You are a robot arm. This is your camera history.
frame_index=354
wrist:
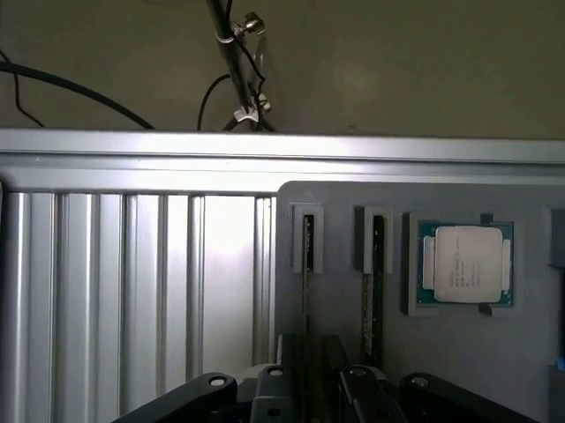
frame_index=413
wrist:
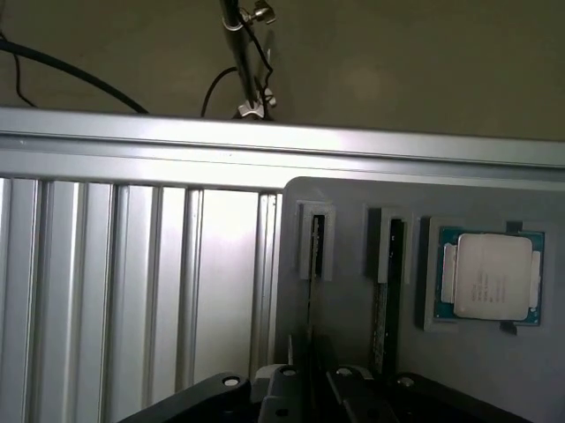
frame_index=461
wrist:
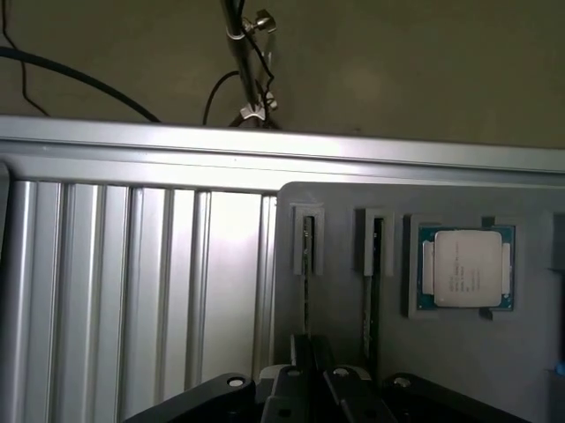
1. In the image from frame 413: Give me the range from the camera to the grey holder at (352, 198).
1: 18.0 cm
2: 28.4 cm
1
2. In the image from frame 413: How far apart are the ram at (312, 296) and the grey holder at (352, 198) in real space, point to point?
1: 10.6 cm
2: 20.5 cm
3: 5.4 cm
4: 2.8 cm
3
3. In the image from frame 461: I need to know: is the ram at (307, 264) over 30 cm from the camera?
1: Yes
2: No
2
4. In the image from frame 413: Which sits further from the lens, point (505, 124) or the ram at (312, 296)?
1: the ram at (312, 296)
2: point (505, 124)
2
